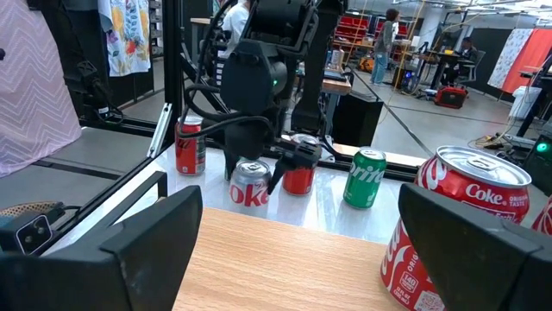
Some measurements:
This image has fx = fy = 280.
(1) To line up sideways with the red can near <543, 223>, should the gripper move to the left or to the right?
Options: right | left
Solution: right
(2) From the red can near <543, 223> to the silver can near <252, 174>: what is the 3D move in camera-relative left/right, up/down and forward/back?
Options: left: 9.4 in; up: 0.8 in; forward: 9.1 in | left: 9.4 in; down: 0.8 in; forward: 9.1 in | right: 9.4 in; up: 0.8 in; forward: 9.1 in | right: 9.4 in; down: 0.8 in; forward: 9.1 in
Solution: left: 9.4 in; up: 0.8 in; forward: 9.1 in
